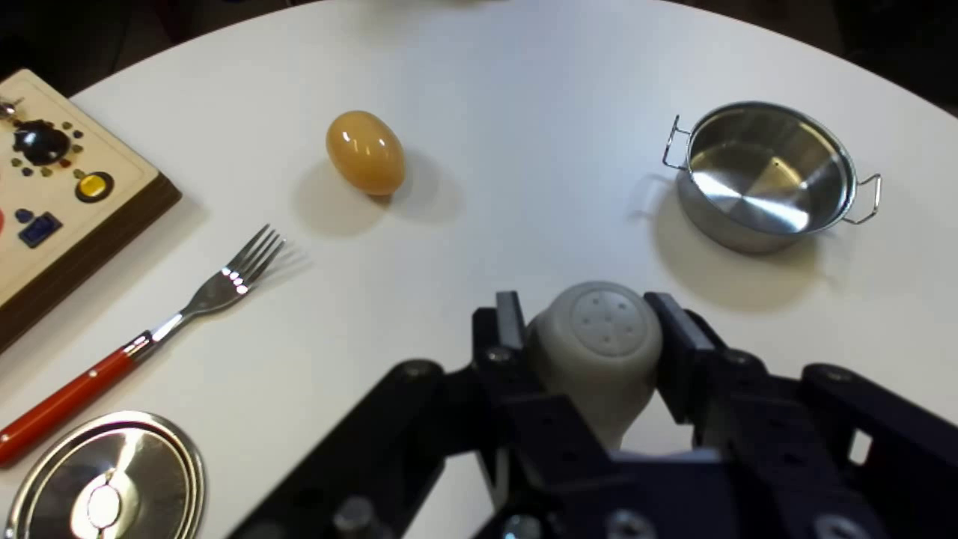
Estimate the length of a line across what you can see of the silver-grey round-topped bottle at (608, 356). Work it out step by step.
Actual span ≈ 3.4 cm
Opposite edges: (554, 300), (649, 399)
Span in the image = sqrt((649 - 554)^2 + (399 - 300)^2) = 137 px
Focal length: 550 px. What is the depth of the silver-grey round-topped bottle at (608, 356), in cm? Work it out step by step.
Depth = focal length * actual span / span in the image = 550 * 3.4 / 137 = 13.6 cm
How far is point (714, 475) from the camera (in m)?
0.094
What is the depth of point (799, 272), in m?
0.346
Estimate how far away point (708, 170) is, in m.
0.374
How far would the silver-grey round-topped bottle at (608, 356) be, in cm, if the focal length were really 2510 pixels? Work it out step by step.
Depth = focal length * actual span / span in the image = 2510 * 3.4 / 137 = 62.3 cm
